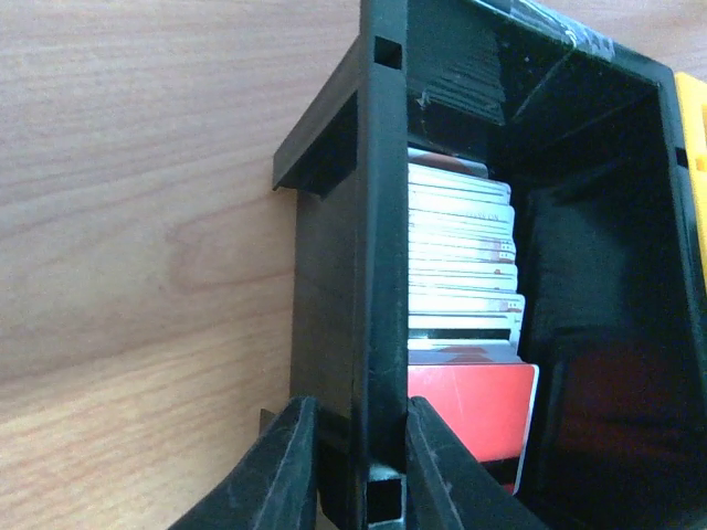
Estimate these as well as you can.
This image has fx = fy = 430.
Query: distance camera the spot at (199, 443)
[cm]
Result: 13.3 centimeters
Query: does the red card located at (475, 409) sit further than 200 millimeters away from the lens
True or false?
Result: False
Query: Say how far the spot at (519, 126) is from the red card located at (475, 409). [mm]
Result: 102 millimeters
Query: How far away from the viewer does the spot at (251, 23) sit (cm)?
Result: 16.7 centimeters
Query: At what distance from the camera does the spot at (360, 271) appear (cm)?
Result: 8.5 centimeters
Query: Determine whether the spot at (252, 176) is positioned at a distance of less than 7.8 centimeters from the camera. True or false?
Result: False
